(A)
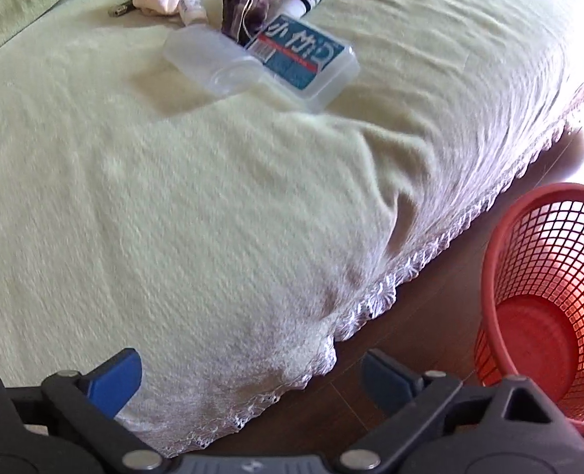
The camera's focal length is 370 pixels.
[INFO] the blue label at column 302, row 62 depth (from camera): 25.0 cm.
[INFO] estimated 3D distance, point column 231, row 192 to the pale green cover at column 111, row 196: 7.6 cm.
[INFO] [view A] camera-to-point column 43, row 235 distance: 20.2 cm.
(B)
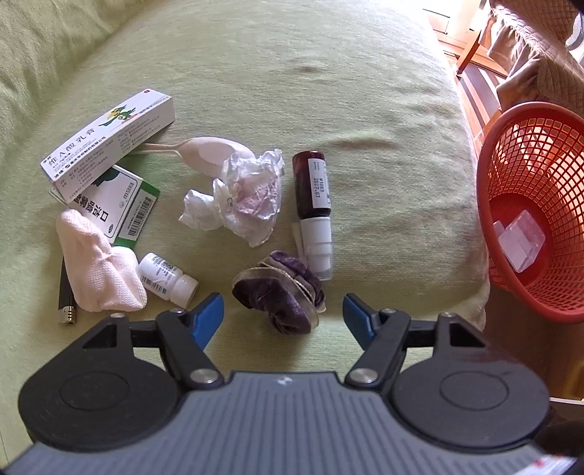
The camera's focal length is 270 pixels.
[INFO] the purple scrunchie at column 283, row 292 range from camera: 15.6 cm.
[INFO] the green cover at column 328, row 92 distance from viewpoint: 22.9 cm.
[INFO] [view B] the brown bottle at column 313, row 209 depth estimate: 18.4 cm.
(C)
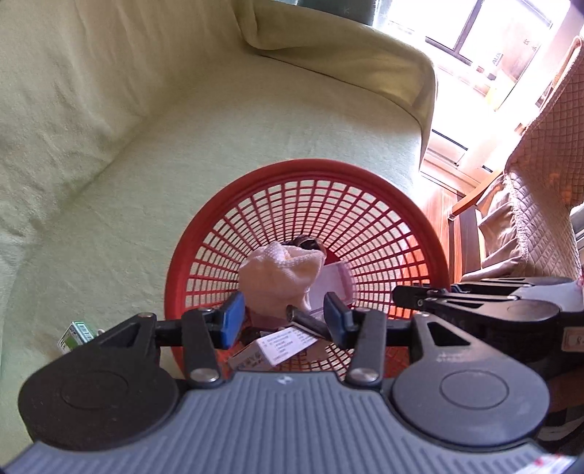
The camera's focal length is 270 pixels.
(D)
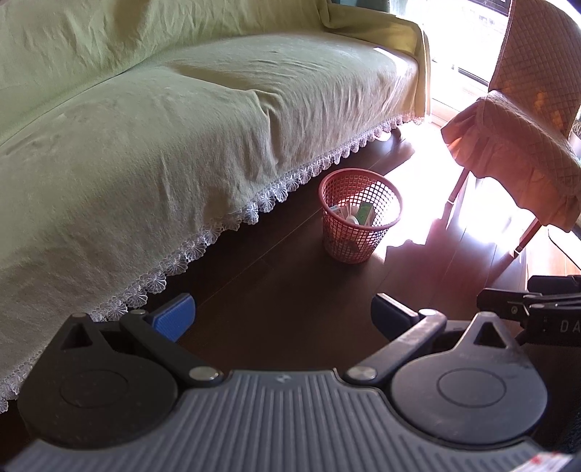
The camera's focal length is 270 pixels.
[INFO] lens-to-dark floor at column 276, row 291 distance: 63.9 cm.
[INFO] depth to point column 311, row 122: 59.2 cm.
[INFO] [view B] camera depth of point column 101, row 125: 17.8 cm.
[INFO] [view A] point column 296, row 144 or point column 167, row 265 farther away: Point column 296, row 144.
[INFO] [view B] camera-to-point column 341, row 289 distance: 18.9 cm.
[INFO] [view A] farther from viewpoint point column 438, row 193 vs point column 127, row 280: Point column 438, row 193.
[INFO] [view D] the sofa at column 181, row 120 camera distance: 41.0 cm.
